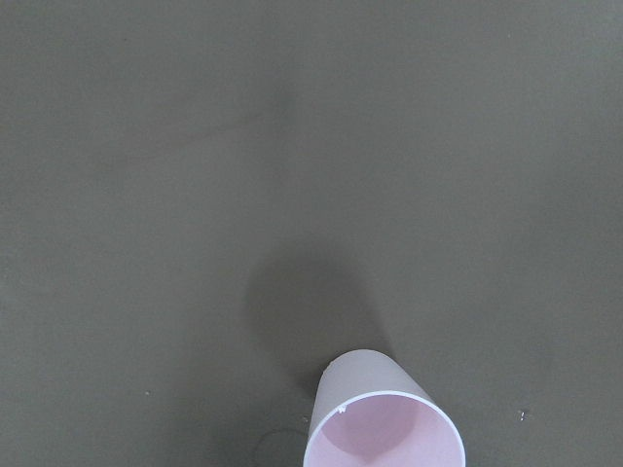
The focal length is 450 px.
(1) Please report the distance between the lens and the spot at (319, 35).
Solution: 268 mm.
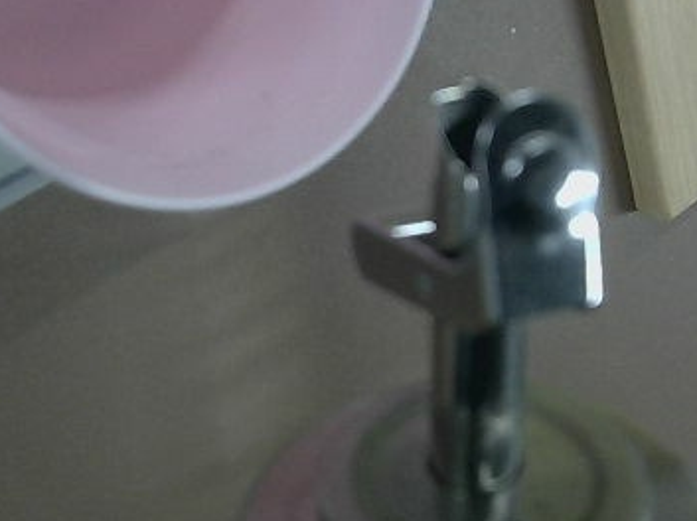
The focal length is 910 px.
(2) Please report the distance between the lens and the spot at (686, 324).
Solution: 401 mm.
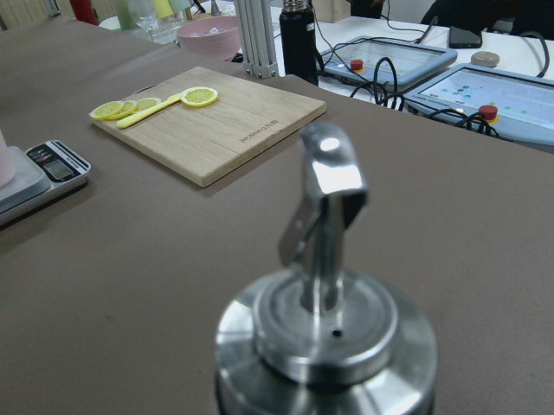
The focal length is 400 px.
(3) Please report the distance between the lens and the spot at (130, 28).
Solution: 1250 mm.
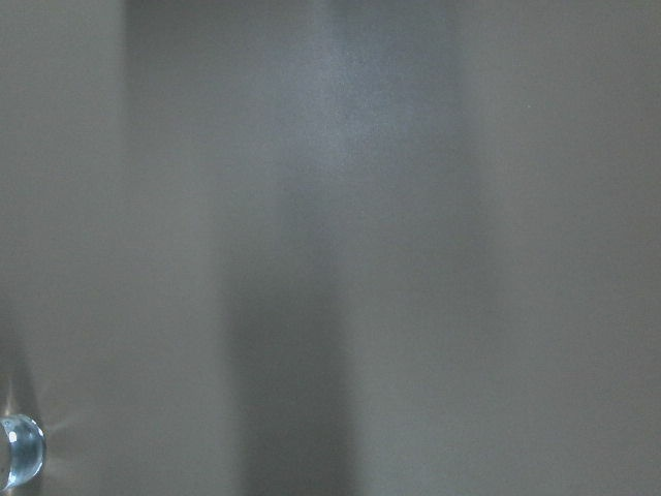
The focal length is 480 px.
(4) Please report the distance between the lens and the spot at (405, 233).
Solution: 400 mm.
